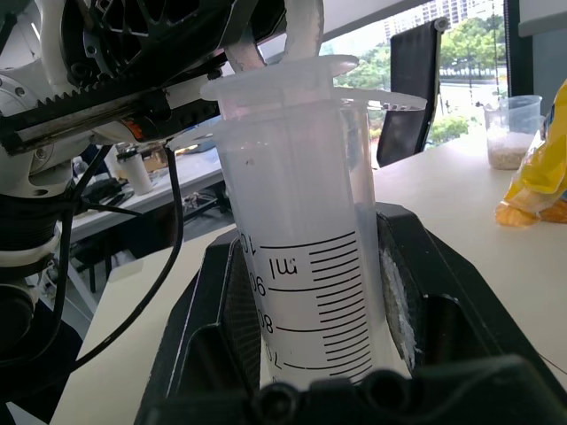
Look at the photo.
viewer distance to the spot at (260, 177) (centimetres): 7.4
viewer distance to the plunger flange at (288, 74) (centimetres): 6.9
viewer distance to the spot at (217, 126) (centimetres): 7.4
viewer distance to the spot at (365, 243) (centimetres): 7.9
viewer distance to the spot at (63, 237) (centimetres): 23.8
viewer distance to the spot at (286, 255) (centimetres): 7.6
